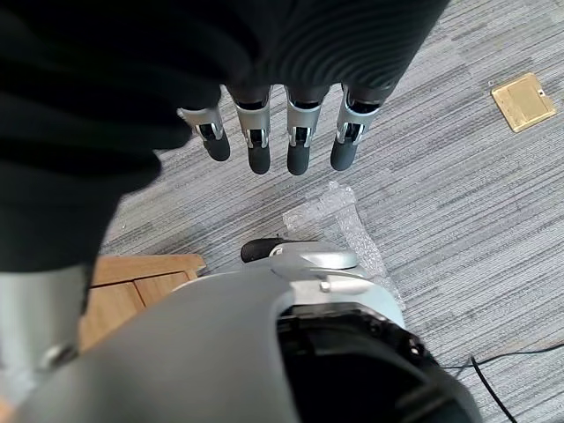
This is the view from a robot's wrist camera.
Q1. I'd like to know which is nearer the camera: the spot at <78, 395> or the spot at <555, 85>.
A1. the spot at <78, 395>

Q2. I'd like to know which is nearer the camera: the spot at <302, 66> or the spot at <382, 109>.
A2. the spot at <302, 66>

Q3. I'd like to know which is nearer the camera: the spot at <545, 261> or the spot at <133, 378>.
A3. the spot at <133, 378>

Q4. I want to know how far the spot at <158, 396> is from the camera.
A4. about 6.8 cm

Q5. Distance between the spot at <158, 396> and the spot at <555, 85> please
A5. about 95.6 cm

